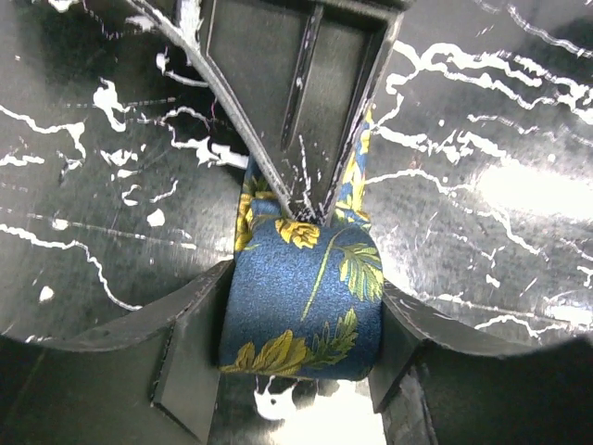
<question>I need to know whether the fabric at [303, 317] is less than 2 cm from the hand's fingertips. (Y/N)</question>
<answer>N</answer>
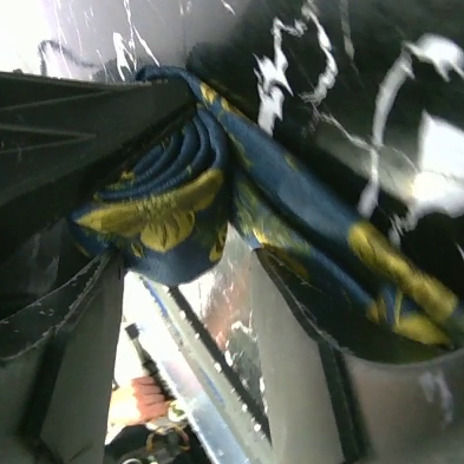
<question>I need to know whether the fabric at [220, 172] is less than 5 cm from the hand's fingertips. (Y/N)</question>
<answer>Y</answer>
